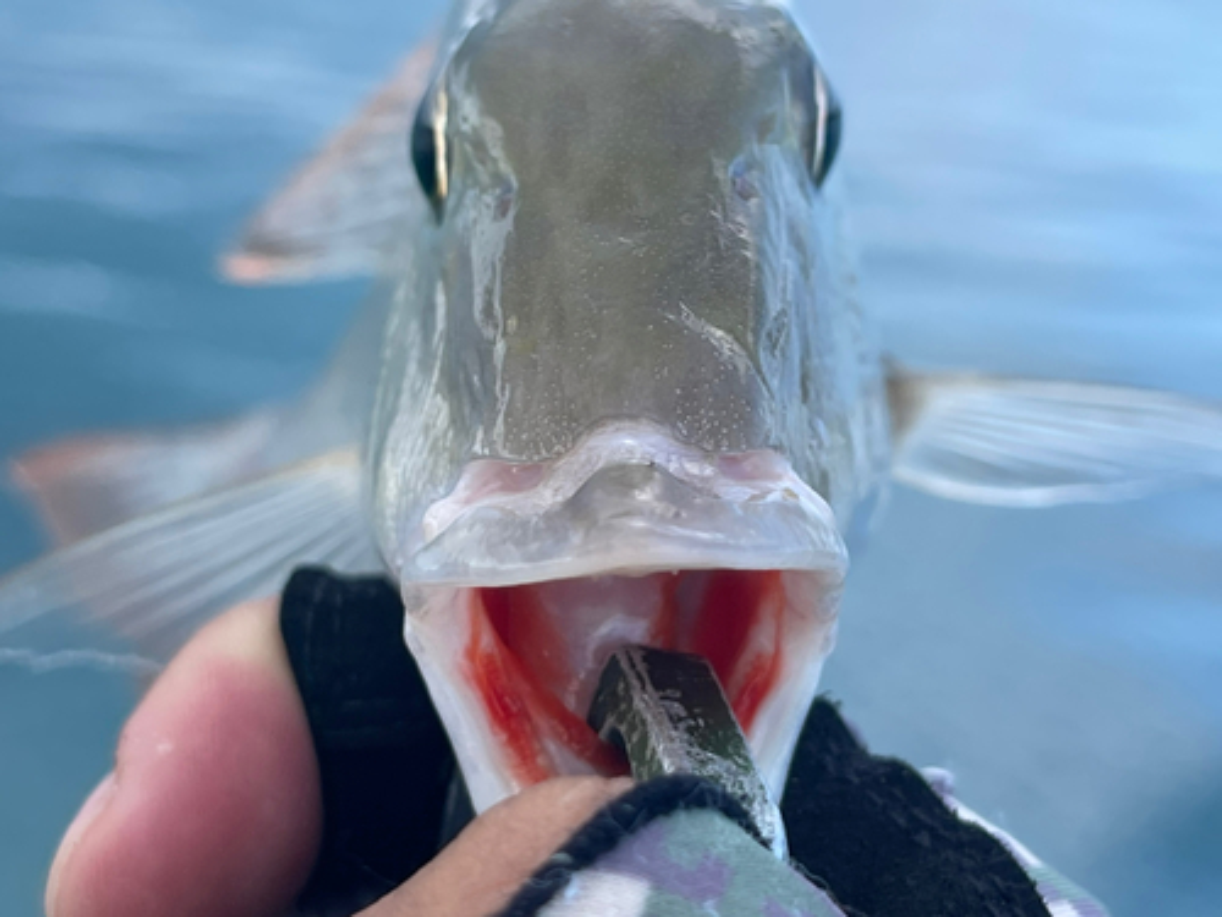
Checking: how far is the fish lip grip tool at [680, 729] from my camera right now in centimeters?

19.2

